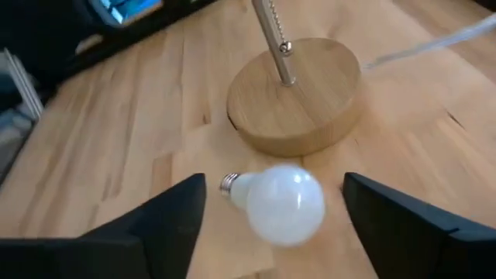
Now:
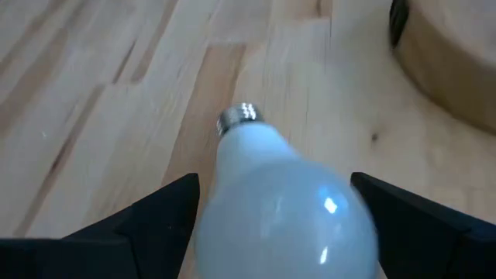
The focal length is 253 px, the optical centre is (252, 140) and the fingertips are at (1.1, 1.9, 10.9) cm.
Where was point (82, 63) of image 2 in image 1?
[80, 195]
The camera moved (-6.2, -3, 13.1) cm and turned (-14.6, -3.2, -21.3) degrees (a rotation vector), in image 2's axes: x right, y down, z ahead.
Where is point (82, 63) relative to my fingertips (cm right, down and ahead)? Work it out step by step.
Match in image 1: (80, 195)
Lens distortion: small, but there's too little parallax to triangulate reliably
Depth ≈ 21.5 cm
Right of the camera ≈ -14.7 cm
Down from the camera ≈ -6.7 cm
From the fingertips = (right, down, depth) − fingertips = (-14.7, -6.7, 21.5) − (1.1, 1.9, 10.9) = (-15.8, -8.6, 10.6) cm
Would closing now pinch that exact spot? no
